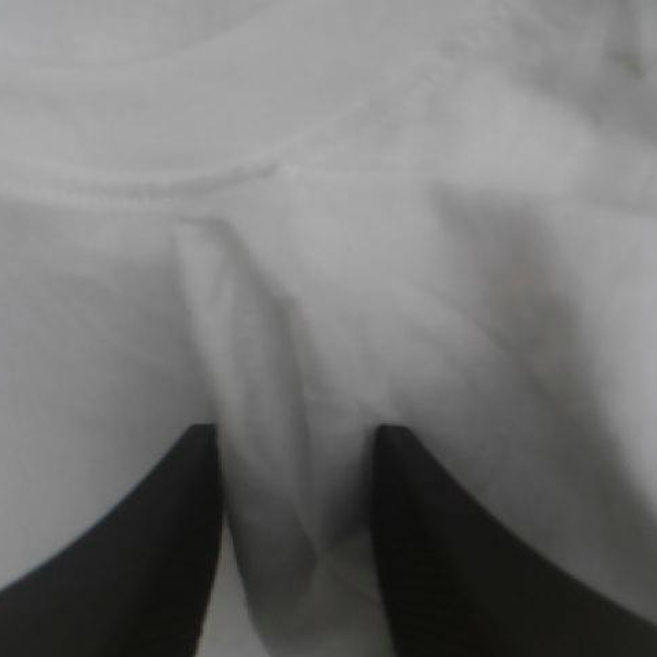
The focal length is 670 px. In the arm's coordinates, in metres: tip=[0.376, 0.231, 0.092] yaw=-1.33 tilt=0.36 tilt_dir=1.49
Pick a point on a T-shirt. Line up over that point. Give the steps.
T-shirt: at (62, 342)
Going straight down, the gripper lands at: (298, 474)
Offset right in the picture: about -0.050 m
Offset up in the picture: about 0.018 m
Picture right, in the arm's axes = (cos(yaw), sin(yaw)) = (cos(-1.33), sin(-1.33)) = (0.238, -0.971)
Picture up, in the arm's axes = (-sin(yaw), cos(yaw)) = (0.971, 0.238)
Move = offset right * picture right + offset up * picture up = -0.050 * (0.238, -0.971) + 0.018 * (0.971, 0.238) = (0.006, 0.053) m
Target = tip + move = (0.376, 0.231) + (0.006, 0.053) = (0.382, 0.284) m
Distance to move = sqrt(0.006^2 + 0.053^2) = 0.053 m
Lined up to begin with (within 0.02 m)? 0.053 >= 0.02, so no
